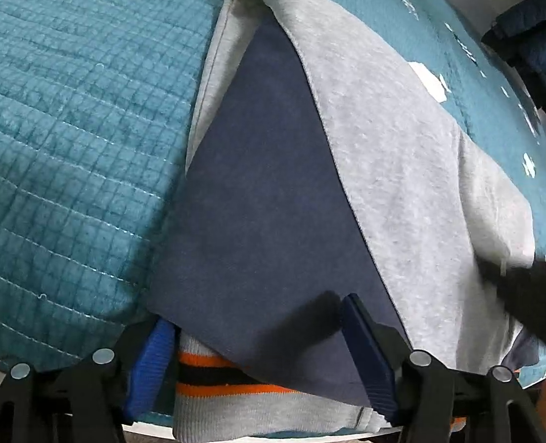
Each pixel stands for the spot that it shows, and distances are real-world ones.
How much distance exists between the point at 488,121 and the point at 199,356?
1.882ft

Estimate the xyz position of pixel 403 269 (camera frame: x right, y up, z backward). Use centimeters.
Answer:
(6.9, -2.6, -14.9)

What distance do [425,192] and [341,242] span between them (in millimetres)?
80

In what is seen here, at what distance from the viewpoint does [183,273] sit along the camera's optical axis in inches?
4.11

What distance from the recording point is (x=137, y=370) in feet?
0.223

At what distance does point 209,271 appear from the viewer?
0.107 meters

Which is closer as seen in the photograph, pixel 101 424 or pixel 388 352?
pixel 101 424

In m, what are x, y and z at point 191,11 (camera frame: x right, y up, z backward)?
(-0.054, 0.142, -0.164)

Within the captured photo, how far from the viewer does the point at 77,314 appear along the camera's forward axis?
9.7 cm

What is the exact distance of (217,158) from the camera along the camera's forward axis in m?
0.121

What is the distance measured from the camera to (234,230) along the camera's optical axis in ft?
0.375

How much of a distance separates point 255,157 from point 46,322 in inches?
4.33

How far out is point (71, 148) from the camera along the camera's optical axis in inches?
4.37

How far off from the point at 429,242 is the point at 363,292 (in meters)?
0.065

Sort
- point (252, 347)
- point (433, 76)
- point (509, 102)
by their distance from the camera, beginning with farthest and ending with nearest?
point (509, 102) → point (433, 76) → point (252, 347)

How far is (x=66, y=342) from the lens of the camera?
0.091 m

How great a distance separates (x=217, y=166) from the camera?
0.120 metres

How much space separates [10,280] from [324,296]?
5.14 inches

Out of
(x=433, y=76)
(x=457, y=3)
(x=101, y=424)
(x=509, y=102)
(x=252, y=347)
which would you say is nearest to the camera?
(x=101, y=424)

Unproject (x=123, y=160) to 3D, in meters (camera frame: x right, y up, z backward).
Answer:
(-0.067, 0.028, -0.123)

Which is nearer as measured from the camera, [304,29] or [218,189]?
[218,189]
